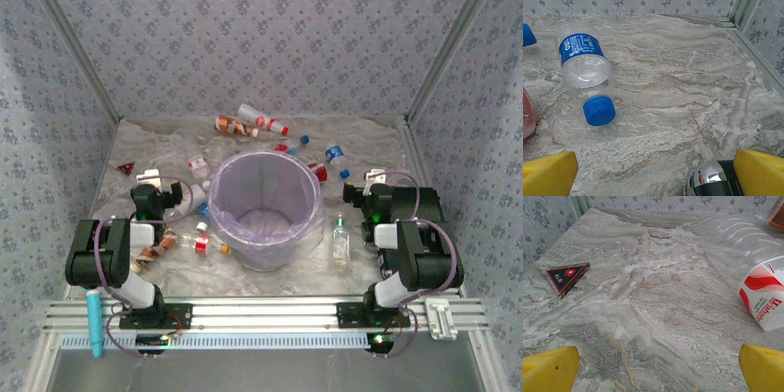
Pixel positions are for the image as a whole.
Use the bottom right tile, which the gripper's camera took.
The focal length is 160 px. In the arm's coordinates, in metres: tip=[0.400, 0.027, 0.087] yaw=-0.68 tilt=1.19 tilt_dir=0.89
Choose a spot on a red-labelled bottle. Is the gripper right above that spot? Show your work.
Red-labelled bottle: pixel (757, 283)
Where the gripper would land: (658, 384)
Offset right in the image ≈ 0.101 m
Offset up in the image ≈ 0.080 m
Image right, in the arm's axes = (cos(yaw), sin(yaw)) = (cos(-0.68), sin(-0.68)) = (0.778, -0.629)
Image up, in the arm's axes = (-sin(yaw), cos(yaw)) = (0.629, 0.778)
Move = offset right × image right + offset up × image up = 0.101 × (0.778, -0.629) + 0.080 × (0.629, 0.778) = (0.129, -0.001) m
Target = tip + move = (0.400, 0.027) + (0.129, -0.001) = (0.529, 0.026) m
Length of the move = √(0.129² + (-0.001)²) = 0.129 m
Lined up (within 0.02 m)? 0.129 ≥ 0.02, so no
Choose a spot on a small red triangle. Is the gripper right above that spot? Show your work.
Small red triangle: pixel (567, 276)
Where the gripper would land: (658, 384)
Offset right in the image ≈ -0.132 m
Offset up in the image ≈ 0.136 m
Image right, in the arm's axes = (cos(yaw), sin(yaw)) = (cos(-0.68), sin(-0.68)) = (0.778, -0.629)
Image up, in the arm's axes = (-sin(yaw), cos(yaw)) = (0.629, 0.778)
Move = offset right × image right + offset up × image up = -0.132 × (0.778, -0.629) + 0.136 × (0.629, 0.778) = (-0.017, 0.189) m
Target = tip + move = (0.400, 0.027) + (-0.017, 0.189) = (0.383, 0.216) m
Length of the move = √((-0.017)² + 0.189²) = 0.190 m
Lined up (within 0.02 m)? 0.190 ≥ 0.02, so no
